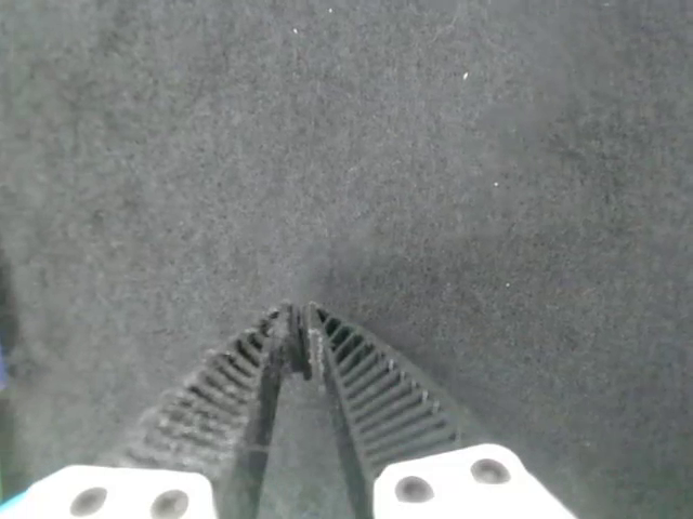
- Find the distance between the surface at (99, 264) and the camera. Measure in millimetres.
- about 132 mm
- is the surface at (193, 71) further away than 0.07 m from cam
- yes
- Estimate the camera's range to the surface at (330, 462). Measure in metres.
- about 0.134 m
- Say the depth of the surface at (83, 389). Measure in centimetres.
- about 13.3 cm
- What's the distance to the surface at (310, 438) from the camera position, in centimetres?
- about 13.3 cm
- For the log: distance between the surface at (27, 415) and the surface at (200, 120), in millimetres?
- about 92 mm
